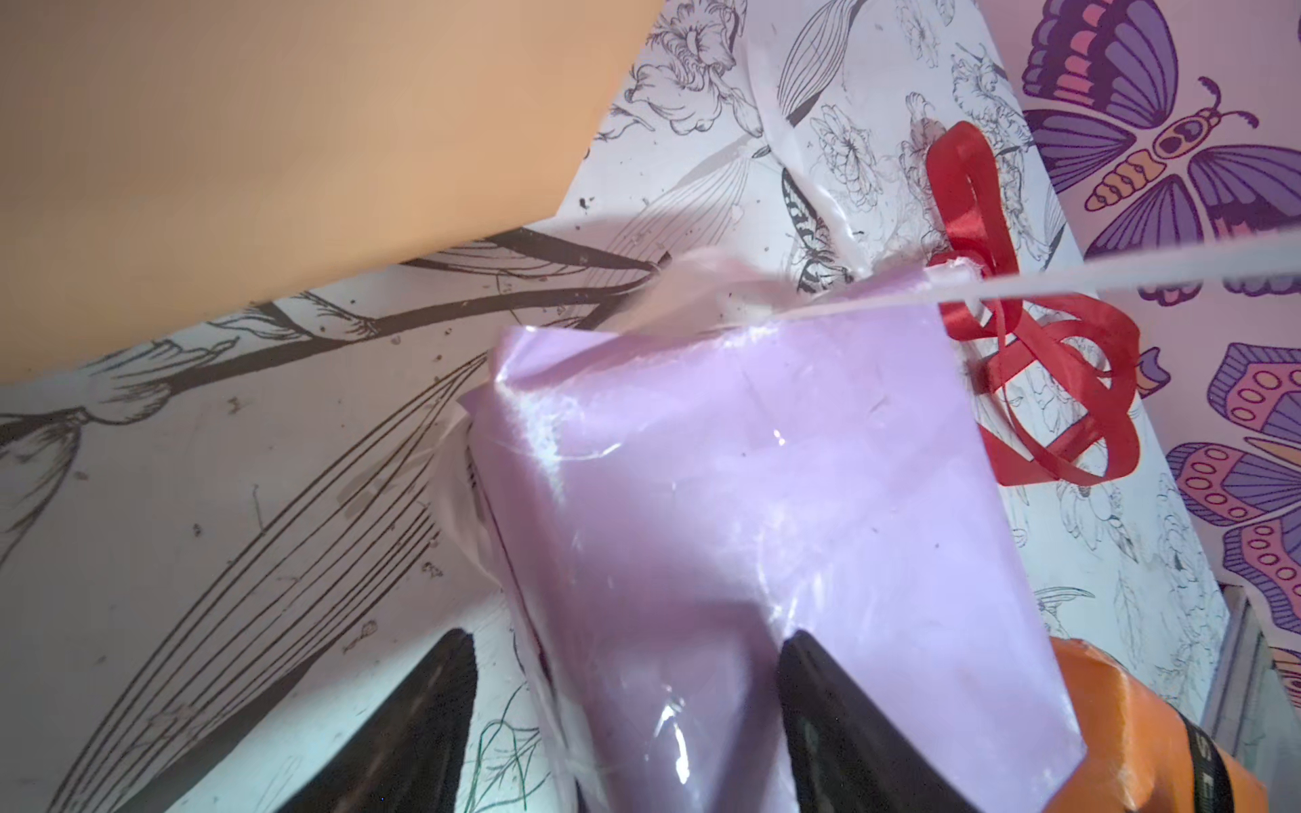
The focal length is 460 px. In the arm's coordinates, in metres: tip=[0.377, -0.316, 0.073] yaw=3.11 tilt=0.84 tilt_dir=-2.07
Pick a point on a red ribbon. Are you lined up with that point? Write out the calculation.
Red ribbon: pixel (947, 175)
Going straight down, the gripper lands at: (629, 656)
Gap right in the image ~ 0.260 m
Gap up in the image ~ 0.237 m
Image right, in the arm's axes = (cos(yaw), sin(yaw)) = (cos(3.11), sin(3.11)) = (-1.000, 0.032)
Image up, in the arm's axes = (-sin(yaw), cos(yaw)) = (-0.032, -1.000)
Move = gap right * image right + gap up * image up = 0.260 * (-1.000, 0.032) + 0.237 * (-0.032, -1.000) = (-0.268, -0.229) m
Target = tip + move = (0.377, -0.316) + (-0.268, -0.229) = (0.109, -0.545) m
Length of the move = sqrt((-0.268)**2 + (-0.229)**2) = 0.353 m
Lined up (within 0.02 m)? 0.353 >= 0.02, so no
